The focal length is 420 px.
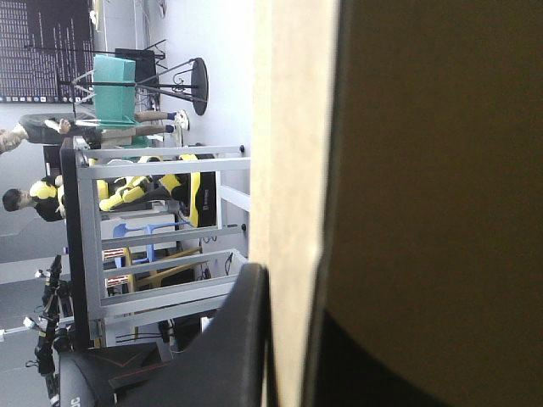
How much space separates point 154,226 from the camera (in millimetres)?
3676

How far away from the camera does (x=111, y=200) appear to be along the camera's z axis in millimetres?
2956

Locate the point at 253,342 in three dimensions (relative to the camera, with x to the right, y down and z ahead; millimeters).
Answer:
(-3, 29, 77)

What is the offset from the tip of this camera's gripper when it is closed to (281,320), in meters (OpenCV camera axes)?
(0.001, -0.001, -0.027)

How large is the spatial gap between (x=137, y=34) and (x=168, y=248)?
2.50 metres

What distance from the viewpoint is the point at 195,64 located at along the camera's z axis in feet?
10.80

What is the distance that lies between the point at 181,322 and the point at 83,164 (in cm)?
220.2

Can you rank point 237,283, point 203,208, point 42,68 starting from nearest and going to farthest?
point 237,283 → point 203,208 → point 42,68

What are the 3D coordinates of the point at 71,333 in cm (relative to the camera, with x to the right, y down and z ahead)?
(-82.8, 63.9, 178.8)

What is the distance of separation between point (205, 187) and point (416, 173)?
10.287 ft

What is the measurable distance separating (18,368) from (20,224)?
163.5 cm

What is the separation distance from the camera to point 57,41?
4.49m

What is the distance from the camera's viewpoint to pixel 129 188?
300.3 cm

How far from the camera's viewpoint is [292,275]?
87 millimetres

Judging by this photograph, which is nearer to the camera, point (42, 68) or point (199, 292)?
point (199, 292)

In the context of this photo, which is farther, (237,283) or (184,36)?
(184,36)

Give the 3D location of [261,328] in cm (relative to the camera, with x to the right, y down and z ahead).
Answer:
(-0.1, 3.1, 8.8)

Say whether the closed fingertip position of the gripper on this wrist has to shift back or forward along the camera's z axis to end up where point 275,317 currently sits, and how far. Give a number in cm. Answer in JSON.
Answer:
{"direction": "back", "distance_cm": 2.4}

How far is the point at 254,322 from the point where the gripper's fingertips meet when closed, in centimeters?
3.6

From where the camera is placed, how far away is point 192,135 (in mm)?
3485

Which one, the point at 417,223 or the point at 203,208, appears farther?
the point at 203,208

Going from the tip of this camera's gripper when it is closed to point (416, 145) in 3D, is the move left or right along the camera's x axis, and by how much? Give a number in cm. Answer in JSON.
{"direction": "right", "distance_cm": 2.3}

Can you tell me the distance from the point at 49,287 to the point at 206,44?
6.266 ft

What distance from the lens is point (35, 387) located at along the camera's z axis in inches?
122.50

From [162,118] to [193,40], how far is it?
0.82 metres

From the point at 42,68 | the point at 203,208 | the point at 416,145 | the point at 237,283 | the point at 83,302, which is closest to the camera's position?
the point at 416,145

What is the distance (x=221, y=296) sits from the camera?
78.97 inches
